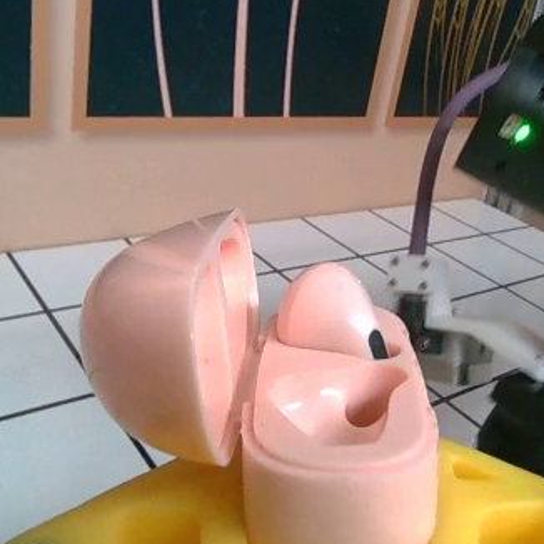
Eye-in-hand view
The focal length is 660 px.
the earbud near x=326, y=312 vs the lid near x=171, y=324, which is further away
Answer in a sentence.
Looking at the earbud near x=326, y=312 and the lid near x=171, y=324, the one further back is the earbud.
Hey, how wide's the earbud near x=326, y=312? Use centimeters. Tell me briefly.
The earbud near x=326, y=312 has a width of 1.2 centimeters.
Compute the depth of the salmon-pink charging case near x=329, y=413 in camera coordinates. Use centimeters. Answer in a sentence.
The camera is separated from the salmon-pink charging case near x=329, y=413 by 7.4 centimeters.
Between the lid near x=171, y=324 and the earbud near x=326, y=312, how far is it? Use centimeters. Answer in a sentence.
The lid near x=171, y=324 lies at a distance from the earbud near x=326, y=312 of about 2.8 centimeters.
